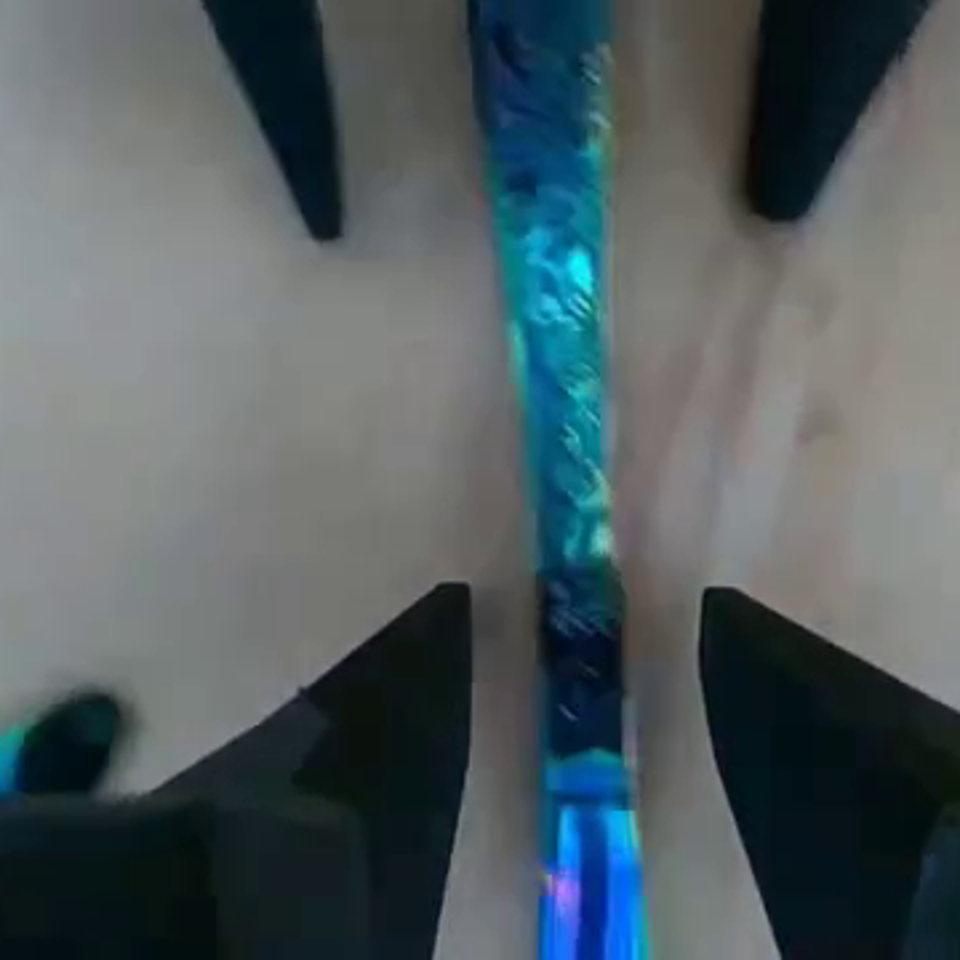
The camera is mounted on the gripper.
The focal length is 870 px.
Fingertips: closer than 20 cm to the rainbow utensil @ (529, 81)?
Yep.
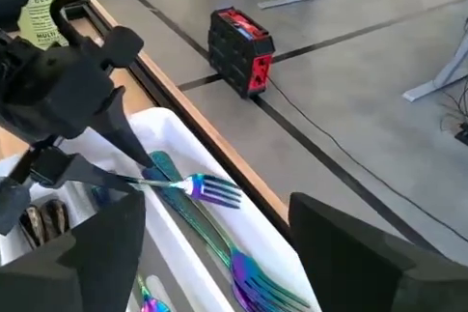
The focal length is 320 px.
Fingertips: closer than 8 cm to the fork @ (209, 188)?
Nope.
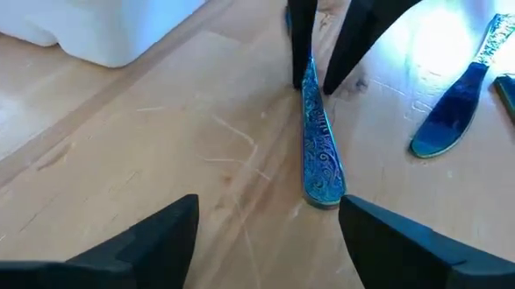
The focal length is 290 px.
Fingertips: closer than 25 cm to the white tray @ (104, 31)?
Yep.
